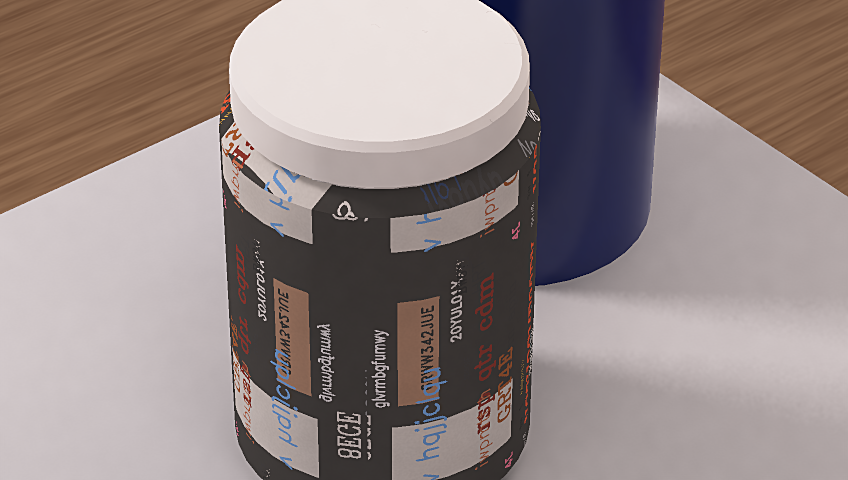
Input: please estimate depth for the jar located at [380, 239]
Output: Approximately 69.6cm
Input: Where along the depth axis is the spot at pixel [453, 55], counting from the camera?
Output: Approximately 71.3cm
Input: Work out how far the spot at pixel [139, 43] is from the camera's viewpoint.
Output: Approximately 210.9cm
Input: What's the camera's distance to the spot at pixel [242, 299]?
Output: Approximately 73.7cm
Input: Is the spot at pixel [235, 214] less than 200cm from the camera? Reply YES or NO.
Output: YES
Input: How far off is the spot at pixel [421, 93] from whoever took this picture?
Output: Approximately 70.0cm
Input: Check: the spot at pixel [355, 436] nearer than 100cm to camera? Reply YES or NO.
Output: YES
